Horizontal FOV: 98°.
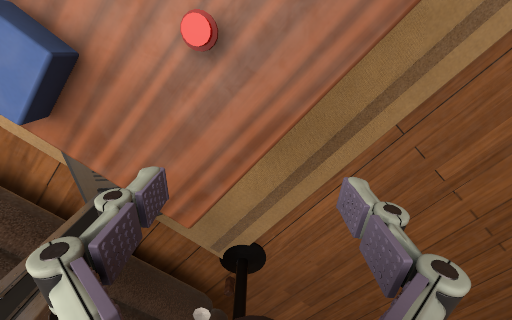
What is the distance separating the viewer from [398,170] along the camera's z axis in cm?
131.0

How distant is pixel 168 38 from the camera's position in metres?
0.33

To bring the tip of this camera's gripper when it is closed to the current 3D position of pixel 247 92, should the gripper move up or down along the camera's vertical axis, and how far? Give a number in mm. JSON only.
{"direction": "up", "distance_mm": 125}

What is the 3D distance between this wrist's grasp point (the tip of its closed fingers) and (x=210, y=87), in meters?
0.26

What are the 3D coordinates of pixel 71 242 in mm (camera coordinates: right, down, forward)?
(-65, 29, 79)

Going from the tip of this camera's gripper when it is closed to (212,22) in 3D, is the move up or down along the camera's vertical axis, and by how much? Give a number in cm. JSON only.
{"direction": "up", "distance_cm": 19.2}

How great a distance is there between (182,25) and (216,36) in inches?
1.68

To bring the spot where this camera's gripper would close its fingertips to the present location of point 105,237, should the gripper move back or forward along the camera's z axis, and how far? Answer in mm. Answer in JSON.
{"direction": "back", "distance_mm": 56}

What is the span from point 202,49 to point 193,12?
4.2 cm

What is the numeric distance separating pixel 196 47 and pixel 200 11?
0.04 metres

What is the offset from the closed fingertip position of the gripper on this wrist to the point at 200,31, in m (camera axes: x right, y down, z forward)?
(-0.067, -0.175, 0.136)

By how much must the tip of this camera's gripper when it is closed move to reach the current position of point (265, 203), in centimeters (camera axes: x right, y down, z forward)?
(6.0, 25.2, 124.2)

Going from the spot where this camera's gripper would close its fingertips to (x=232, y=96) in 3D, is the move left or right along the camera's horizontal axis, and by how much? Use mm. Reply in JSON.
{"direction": "left", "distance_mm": 37}

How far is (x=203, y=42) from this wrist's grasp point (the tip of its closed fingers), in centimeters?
22.6

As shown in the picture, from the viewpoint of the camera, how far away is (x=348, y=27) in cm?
31.9

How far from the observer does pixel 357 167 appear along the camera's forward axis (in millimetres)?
1301

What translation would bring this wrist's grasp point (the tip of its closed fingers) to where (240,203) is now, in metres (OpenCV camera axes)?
(-0.095, 0.254, 1.249)

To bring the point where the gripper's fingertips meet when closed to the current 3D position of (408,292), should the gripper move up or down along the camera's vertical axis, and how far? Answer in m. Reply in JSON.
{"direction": "down", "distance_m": 0.025}

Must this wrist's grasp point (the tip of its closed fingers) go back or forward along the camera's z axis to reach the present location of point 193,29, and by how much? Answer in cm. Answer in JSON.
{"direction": "forward", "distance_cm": 13.5}

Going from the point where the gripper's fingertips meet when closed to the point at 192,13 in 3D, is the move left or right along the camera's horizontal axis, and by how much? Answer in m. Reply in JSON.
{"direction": "left", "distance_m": 0.075}
